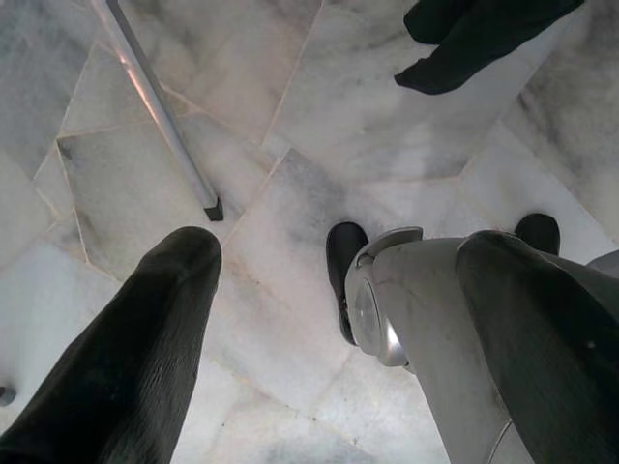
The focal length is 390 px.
farther target (the spot at pixel (541,308), the spot at pixel (50,114)): spot at pixel (50,114)
the spot at pixel (391,146) depth (from camera) (m): 0.610
the spot at pixel (397,426) depth estimate (m): 0.631
lens-to-spot at pixel (529,59) distance (m): 0.600
